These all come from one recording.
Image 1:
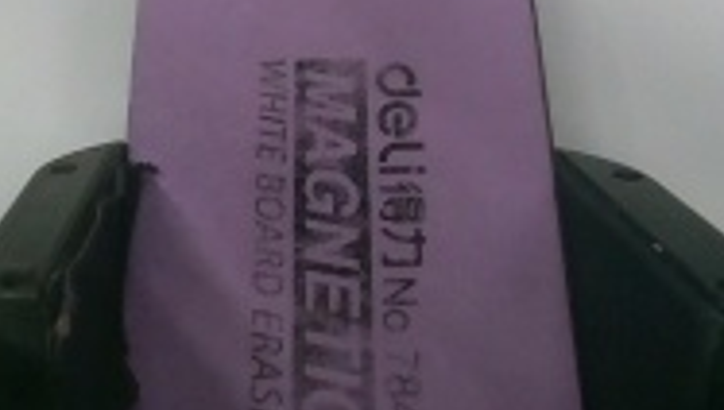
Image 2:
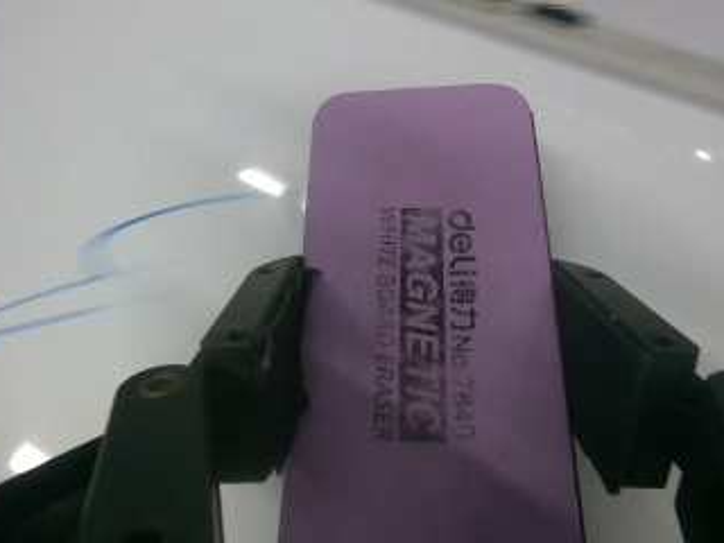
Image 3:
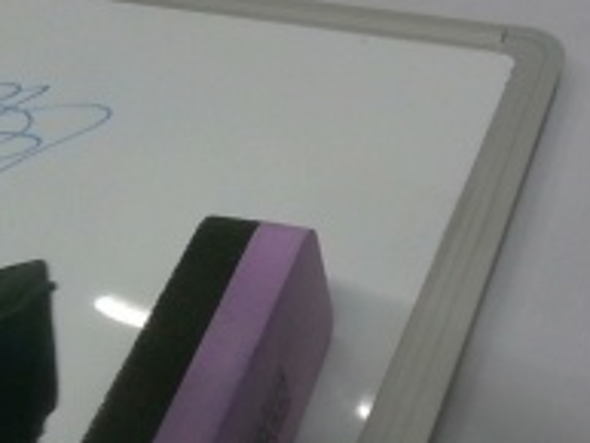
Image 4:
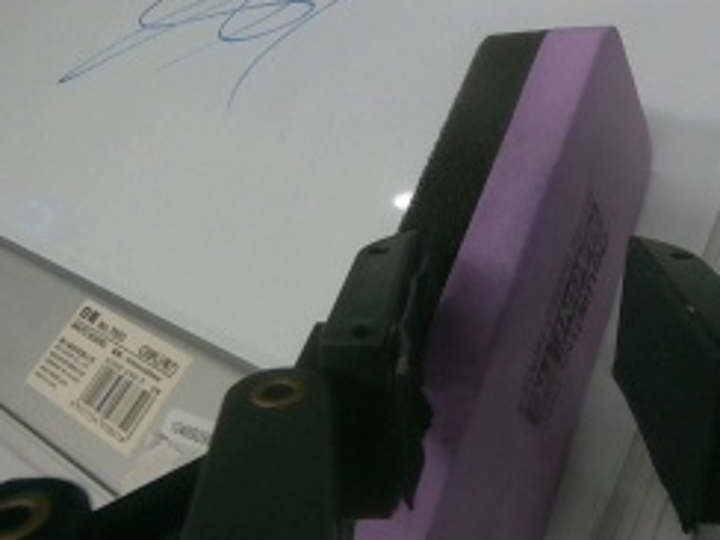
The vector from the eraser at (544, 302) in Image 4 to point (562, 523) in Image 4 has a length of 0.06 m.
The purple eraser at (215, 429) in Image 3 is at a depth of 0.13 m.
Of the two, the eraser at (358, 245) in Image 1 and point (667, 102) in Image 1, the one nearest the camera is the eraser at (358, 245) in Image 1.
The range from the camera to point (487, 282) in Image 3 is 0.21 m.
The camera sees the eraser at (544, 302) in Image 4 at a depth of 0.10 m.
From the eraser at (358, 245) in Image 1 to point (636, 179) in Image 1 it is 0.03 m.
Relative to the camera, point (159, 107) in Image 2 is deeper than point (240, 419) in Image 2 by 0.09 m.
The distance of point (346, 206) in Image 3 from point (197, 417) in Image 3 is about 0.11 m.
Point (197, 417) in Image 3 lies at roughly 0.13 m from the camera.
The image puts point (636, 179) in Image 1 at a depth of 0.09 m.
